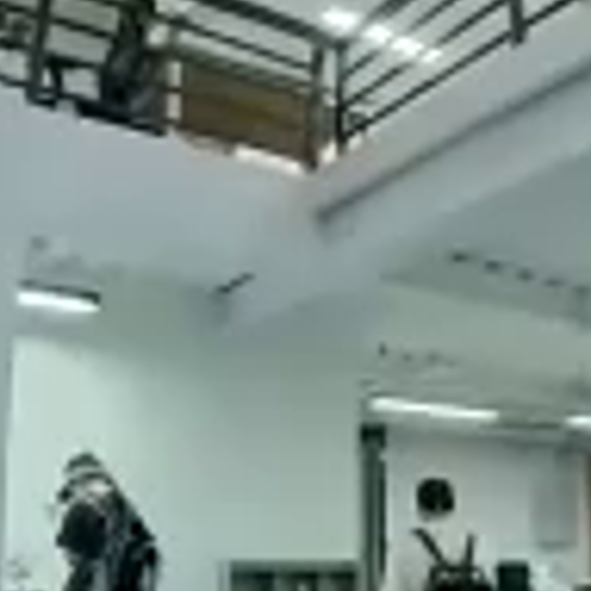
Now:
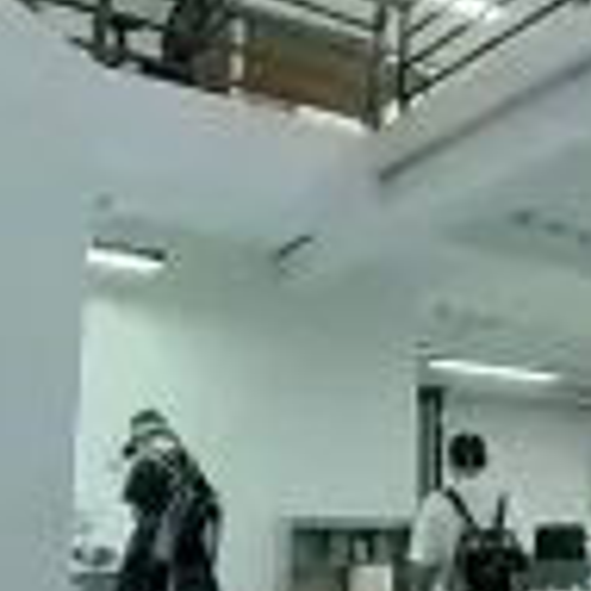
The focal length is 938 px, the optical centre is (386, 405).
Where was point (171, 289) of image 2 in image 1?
[106, 330]
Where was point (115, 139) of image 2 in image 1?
[49, 180]
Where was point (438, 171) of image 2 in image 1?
[376, 210]
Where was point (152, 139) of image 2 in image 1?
[88, 180]
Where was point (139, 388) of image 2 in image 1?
[74, 431]
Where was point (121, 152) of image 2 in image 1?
[56, 192]
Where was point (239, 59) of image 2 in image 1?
[175, 99]
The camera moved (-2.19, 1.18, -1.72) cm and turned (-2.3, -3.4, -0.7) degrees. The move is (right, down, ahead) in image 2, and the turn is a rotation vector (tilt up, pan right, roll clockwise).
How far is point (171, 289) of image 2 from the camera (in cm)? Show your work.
Match in image 1: (106, 330)
Lens distortion: too large to triangulate
Depth by eye ~ 466.3 cm
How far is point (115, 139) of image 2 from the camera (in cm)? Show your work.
Match in image 1: (49, 180)
Lens distortion: too large to triangulate
Depth by eye ~ 364.7 cm
